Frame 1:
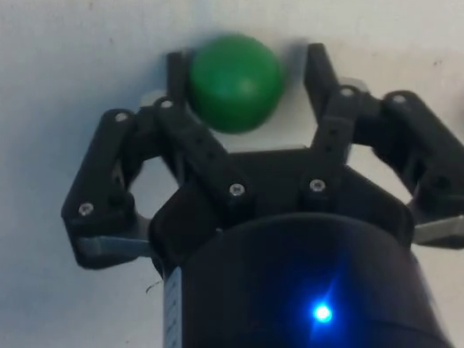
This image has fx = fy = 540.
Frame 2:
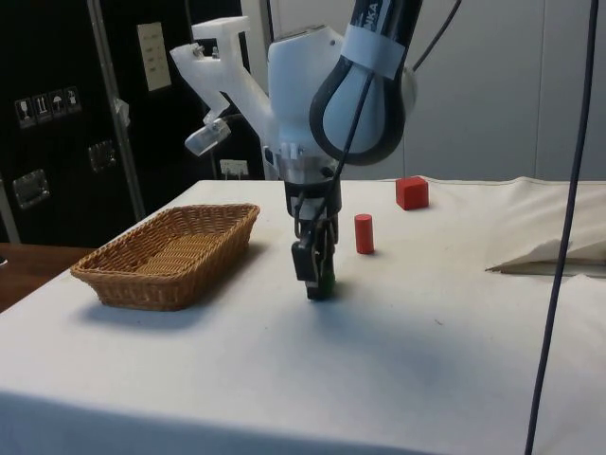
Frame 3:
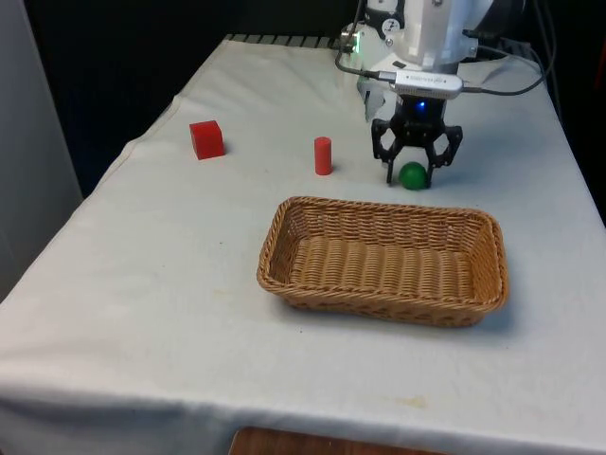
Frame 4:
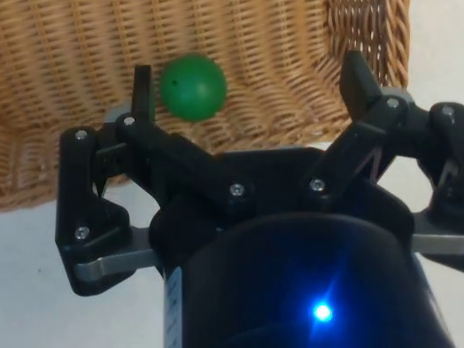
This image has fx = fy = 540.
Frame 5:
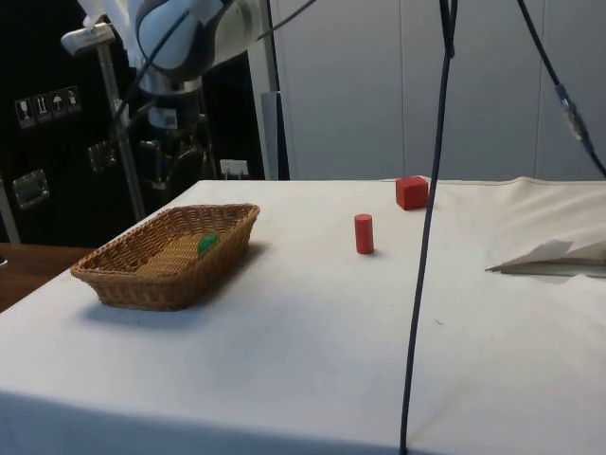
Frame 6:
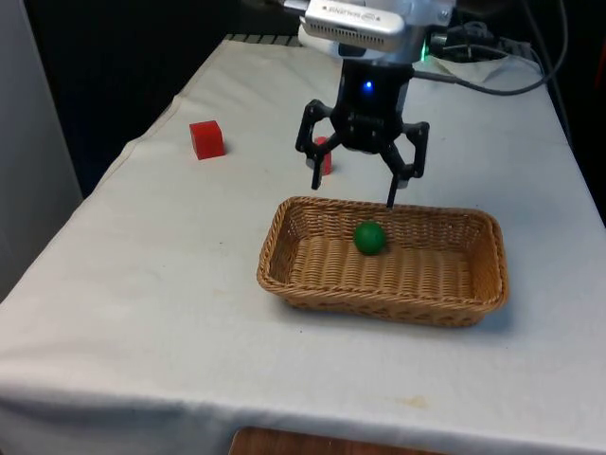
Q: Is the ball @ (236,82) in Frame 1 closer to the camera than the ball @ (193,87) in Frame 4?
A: yes
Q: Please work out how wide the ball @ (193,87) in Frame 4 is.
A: 4.4 centimetres
